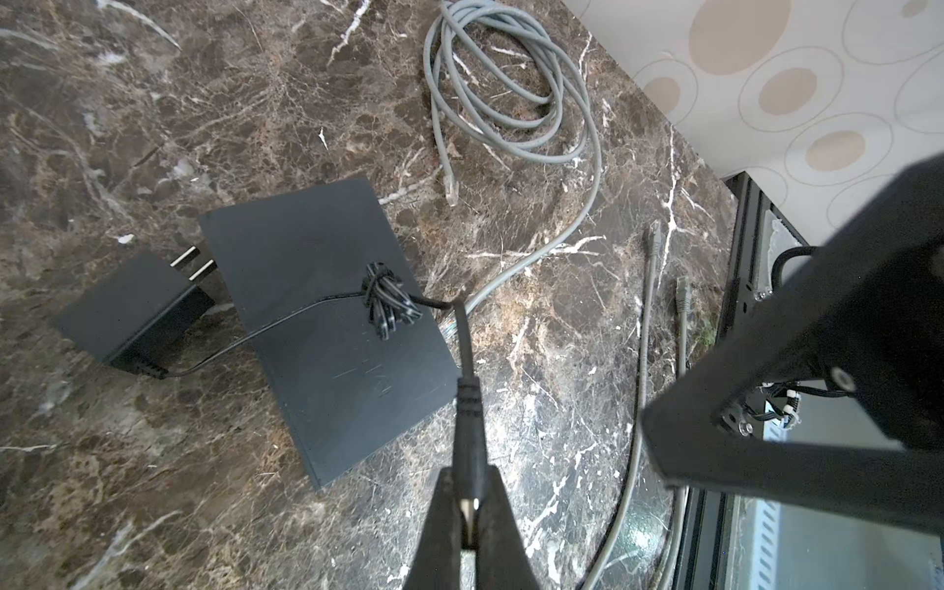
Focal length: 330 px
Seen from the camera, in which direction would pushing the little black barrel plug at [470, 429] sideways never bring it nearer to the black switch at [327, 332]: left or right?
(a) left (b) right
b
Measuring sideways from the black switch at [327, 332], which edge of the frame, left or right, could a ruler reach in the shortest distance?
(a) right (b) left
b
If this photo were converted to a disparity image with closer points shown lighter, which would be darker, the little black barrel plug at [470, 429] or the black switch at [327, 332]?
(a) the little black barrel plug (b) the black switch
b
